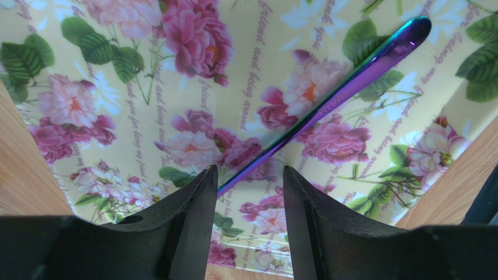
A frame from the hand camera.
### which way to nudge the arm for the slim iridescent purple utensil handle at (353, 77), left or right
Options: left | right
right

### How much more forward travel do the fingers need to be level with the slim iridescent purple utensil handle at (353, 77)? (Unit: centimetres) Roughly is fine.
1 cm

